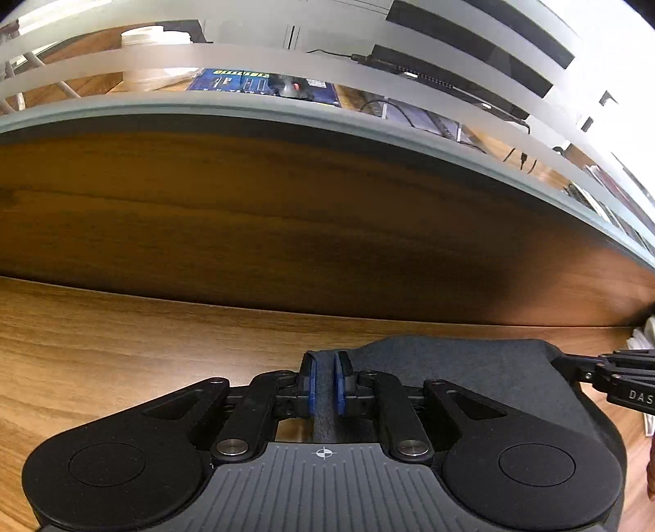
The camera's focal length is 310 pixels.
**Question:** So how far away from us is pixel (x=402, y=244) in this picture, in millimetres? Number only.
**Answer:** 169

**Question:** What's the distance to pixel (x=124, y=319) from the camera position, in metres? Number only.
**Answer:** 0.18

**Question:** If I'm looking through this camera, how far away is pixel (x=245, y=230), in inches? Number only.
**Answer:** 6

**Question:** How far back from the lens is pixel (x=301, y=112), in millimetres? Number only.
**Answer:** 107

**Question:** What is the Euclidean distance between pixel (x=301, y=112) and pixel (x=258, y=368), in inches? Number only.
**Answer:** 6

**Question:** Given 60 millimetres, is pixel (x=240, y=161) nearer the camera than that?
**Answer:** No

